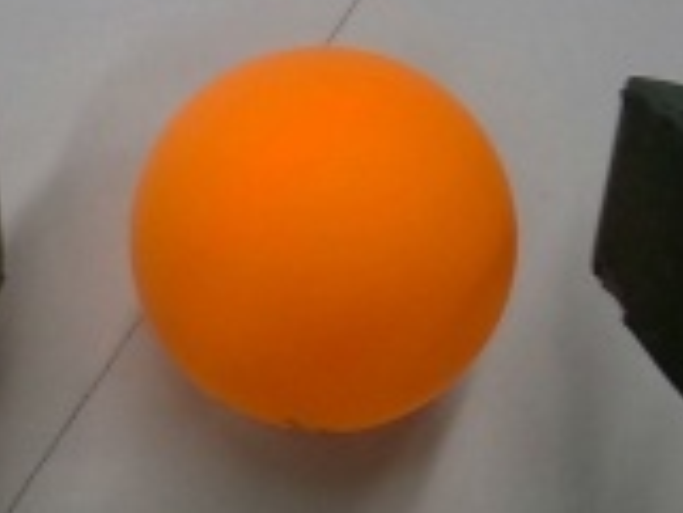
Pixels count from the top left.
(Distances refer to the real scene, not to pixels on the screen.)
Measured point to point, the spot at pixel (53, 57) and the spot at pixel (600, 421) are 85 mm apart.
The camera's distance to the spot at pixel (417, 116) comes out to 84 mm.
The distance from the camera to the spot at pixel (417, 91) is 86 mm.
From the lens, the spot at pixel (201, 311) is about 84 mm away.
